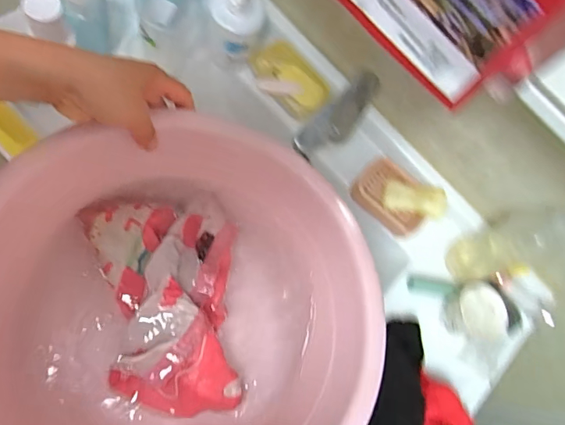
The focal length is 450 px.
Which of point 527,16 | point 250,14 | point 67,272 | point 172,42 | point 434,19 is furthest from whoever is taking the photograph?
point 172,42

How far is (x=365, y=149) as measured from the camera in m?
0.76

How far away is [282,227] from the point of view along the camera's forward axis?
531 mm

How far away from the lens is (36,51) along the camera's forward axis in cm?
33.6

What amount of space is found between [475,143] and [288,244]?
31.8 cm

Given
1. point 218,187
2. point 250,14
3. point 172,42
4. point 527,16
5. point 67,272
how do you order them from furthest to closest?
point 172,42, point 250,14, point 218,187, point 67,272, point 527,16

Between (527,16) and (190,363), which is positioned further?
(190,363)

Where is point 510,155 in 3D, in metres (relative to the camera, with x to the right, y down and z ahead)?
(0.314, -0.078, 0.622)

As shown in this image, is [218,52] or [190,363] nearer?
[190,363]

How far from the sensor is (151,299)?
48.1 cm

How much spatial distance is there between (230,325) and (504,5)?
16.85 inches

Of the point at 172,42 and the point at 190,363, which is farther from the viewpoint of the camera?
the point at 172,42

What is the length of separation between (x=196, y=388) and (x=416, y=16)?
424 millimetres

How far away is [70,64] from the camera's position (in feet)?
1.14

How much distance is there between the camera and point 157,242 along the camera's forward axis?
49.1 cm

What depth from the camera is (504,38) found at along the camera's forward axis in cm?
36.0

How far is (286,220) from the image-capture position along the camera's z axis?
523 millimetres

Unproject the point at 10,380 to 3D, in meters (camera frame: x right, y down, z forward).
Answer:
(-0.226, 0.139, 0.376)

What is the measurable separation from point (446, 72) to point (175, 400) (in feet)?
1.41

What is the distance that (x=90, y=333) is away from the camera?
469mm

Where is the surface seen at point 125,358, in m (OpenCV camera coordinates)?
(-0.163, 0.151, 0.468)

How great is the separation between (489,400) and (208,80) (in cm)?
91.2

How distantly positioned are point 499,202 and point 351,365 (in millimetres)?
382
